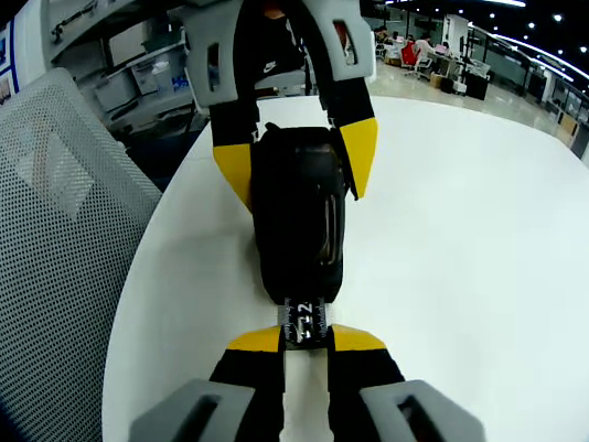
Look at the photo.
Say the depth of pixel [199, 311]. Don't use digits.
Fourteen centimetres
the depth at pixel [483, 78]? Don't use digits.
Two hundred fifty-seven centimetres
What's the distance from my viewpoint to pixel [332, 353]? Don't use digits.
Eight centimetres
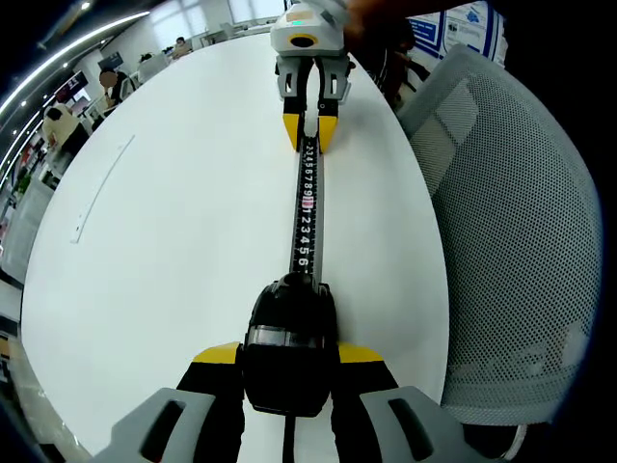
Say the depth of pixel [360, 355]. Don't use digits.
Eight centimetres
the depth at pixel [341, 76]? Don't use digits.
Seventeen centimetres
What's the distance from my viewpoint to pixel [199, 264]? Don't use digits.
Nineteen centimetres
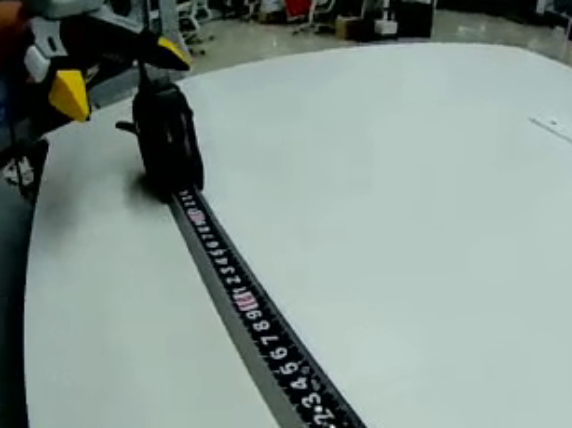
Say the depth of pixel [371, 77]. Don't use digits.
Fifty-eight centimetres
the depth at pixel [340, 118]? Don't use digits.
Forty-four centimetres
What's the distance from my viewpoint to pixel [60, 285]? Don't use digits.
Twenty-five centimetres
